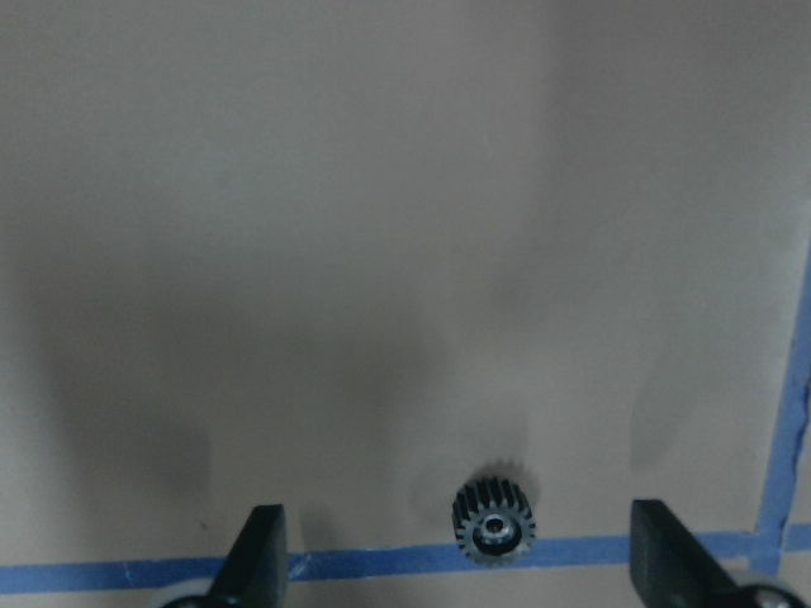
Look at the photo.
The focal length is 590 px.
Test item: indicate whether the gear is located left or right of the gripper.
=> Right.
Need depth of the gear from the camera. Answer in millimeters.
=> 163 millimetres.
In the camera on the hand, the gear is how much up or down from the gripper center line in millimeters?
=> 3 millimetres down.
